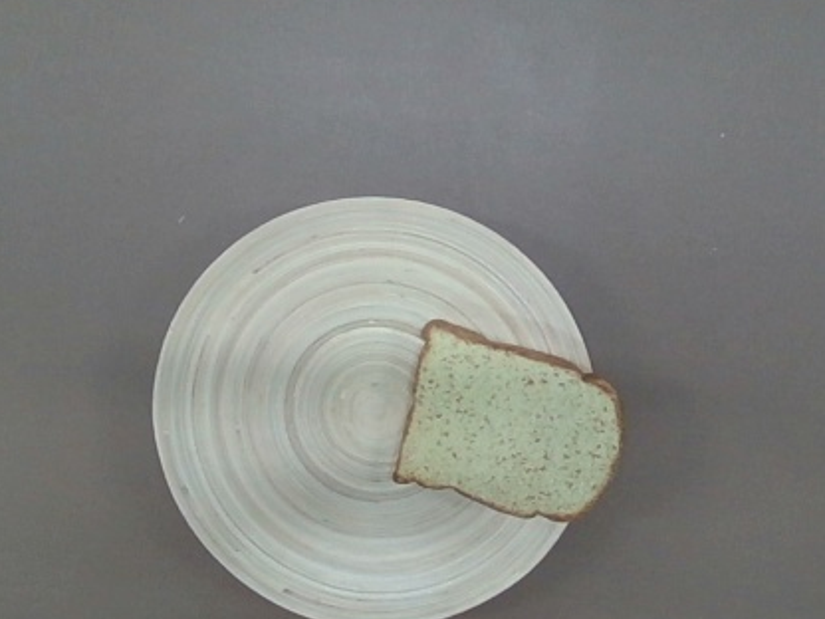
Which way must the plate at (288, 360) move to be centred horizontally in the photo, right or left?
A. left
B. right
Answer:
B. right
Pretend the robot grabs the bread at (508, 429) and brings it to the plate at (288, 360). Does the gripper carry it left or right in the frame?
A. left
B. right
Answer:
A. left
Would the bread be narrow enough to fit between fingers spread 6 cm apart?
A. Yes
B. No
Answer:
B. No
